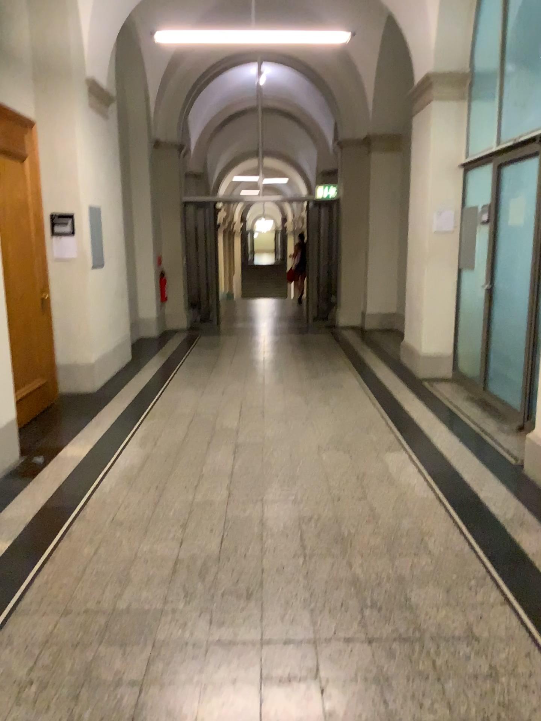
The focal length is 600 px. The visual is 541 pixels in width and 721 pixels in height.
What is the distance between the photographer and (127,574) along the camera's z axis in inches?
106

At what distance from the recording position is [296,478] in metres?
3.75

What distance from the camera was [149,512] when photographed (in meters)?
3.29

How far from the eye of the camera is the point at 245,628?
2305mm

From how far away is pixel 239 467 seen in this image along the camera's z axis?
3943 mm

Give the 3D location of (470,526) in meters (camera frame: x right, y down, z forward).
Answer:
(1.04, 0.90, 3.09)

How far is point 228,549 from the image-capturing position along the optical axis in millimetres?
2893

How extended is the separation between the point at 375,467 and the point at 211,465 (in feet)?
3.53

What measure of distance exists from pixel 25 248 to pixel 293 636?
3779mm

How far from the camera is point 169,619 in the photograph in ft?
7.74

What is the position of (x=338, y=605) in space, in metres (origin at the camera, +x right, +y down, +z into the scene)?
(0.28, 1.03, 2.44)

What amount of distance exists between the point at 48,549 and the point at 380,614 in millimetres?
1607

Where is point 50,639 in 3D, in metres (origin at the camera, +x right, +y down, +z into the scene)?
(-0.82, 1.08, 2.25)

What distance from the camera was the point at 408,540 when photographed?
2.97 metres

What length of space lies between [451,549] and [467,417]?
7.48ft

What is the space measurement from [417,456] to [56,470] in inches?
94.4

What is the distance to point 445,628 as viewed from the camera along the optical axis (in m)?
2.29
